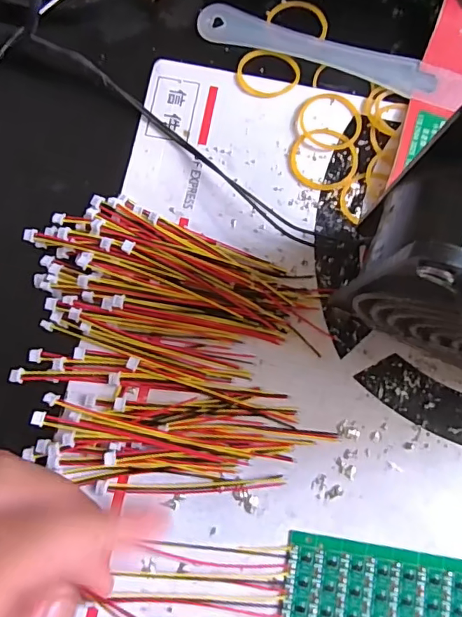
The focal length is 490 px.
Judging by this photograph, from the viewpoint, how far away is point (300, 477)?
20.4 cm

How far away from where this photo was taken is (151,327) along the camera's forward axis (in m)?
0.213

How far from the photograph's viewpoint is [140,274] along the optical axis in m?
0.209

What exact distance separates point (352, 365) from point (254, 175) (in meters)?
0.096

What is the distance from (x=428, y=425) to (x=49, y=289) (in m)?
0.168

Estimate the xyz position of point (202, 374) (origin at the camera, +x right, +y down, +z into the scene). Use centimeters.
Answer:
(-1.1, 2.6, 20.6)

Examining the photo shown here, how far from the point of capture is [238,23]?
23.6cm

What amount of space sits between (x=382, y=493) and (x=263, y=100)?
18.0 centimetres

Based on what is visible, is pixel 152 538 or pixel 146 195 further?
pixel 146 195

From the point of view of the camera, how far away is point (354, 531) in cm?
20.2

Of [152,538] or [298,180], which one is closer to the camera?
[152,538]

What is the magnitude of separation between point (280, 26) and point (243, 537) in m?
0.233

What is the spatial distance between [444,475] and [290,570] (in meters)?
0.072

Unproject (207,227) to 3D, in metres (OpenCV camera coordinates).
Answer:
(-0.010, -0.037, 0.222)

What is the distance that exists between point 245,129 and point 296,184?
0.036 metres

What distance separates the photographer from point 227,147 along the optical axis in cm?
22.6

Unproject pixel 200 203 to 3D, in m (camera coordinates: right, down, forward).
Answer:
(-0.014, -0.048, 0.224)

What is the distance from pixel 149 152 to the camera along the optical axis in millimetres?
227

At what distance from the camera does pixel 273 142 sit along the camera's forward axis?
0.736 feet

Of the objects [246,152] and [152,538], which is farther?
[246,152]

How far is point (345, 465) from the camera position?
0.674ft
